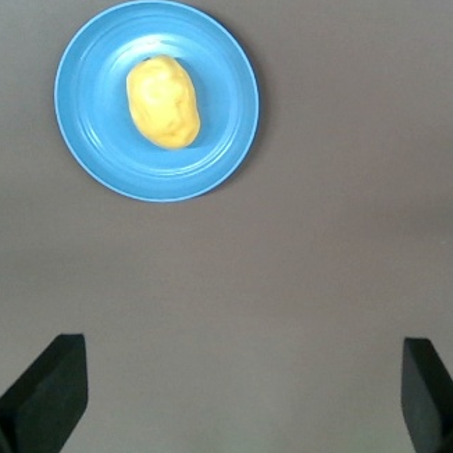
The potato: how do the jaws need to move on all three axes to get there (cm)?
Move 9.9 cm to the left, 6.4 cm up and 34.4 cm forward.

